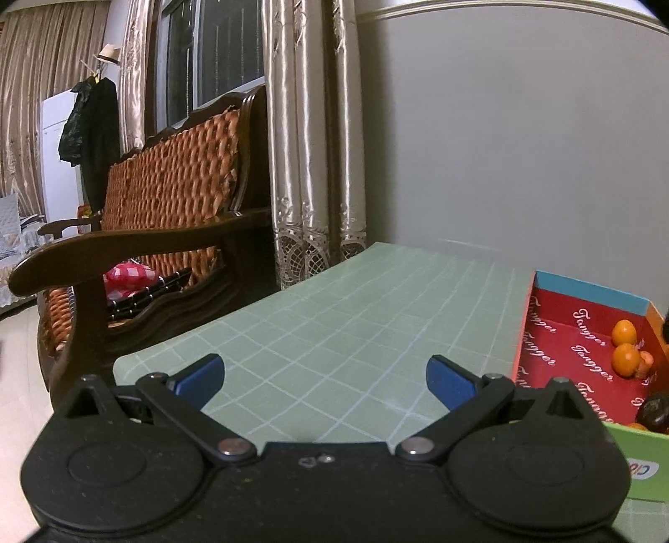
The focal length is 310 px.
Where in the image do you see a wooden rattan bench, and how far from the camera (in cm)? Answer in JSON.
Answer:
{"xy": [167, 217], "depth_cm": 89.7}

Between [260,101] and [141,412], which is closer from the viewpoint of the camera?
[141,412]

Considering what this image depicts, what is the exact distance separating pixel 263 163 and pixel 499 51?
58.0 centimetres

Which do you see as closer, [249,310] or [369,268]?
[249,310]

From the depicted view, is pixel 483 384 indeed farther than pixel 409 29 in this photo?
No

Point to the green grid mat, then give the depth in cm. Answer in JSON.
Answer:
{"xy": [335, 326], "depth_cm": 32.5}

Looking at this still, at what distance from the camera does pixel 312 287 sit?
42.1cm

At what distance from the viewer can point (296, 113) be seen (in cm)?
55.7

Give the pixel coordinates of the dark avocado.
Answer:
[653,412]

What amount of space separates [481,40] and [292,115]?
41.9cm

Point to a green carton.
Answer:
(644, 464)

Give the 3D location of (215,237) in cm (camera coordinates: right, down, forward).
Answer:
(-23.1, -9.5, 60.4)

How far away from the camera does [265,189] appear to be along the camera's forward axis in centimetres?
70.7

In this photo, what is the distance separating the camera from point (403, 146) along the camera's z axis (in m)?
0.593

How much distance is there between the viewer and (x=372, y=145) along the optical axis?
63.5 cm

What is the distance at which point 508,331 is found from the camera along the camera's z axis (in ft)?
0.964

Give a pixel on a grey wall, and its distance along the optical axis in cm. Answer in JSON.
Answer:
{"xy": [523, 146], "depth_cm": 44.1}

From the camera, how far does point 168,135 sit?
101.3 centimetres

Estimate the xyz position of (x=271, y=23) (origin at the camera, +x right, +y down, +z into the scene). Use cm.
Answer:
(-13.1, -60.3, 52.3)

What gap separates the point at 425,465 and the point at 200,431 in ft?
0.168

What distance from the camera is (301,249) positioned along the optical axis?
2.078 feet

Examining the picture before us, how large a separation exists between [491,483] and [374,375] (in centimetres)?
20.7
